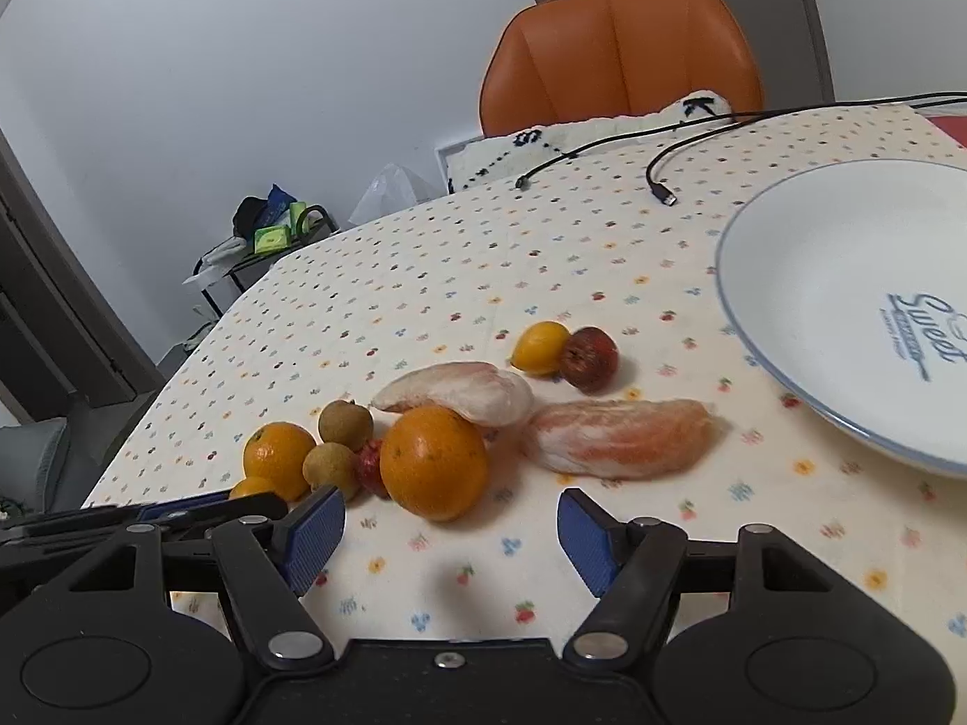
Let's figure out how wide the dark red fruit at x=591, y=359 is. A grasp on the dark red fruit at x=591, y=359 requires a jaw opening of about 2.5 centimetres.
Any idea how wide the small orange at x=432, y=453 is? The small orange at x=432, y=453 is approximately 4.3 centimetres in width.
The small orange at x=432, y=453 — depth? The depth at the small orange at x=432, y=453 is 18.5 centimetres.
